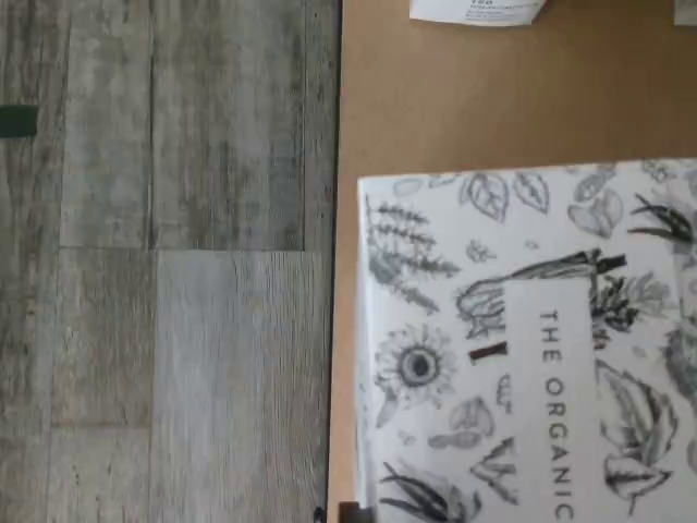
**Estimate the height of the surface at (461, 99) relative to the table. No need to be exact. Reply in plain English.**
It's 0 cm up.

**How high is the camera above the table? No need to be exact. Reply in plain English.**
The camera is at 30 cm.

